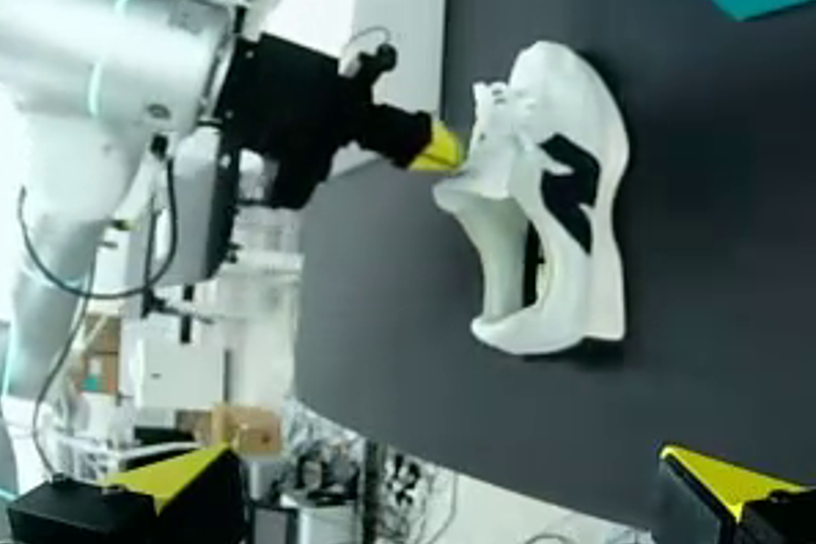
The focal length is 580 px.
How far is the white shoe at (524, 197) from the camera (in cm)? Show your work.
Physical span: about 14.9 cm
Edges: (438, 196), (613, 199)
Span in pixels = sqrt((613 - 438)^2 + (199 - 196)^2) = 175 px
Distance from the camera = focal length * physical span / span in pixels = 580 * 14.9 / 175 = 49.4 cm
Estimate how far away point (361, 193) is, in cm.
87.2
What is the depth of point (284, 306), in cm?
314.3
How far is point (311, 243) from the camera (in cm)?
99.3
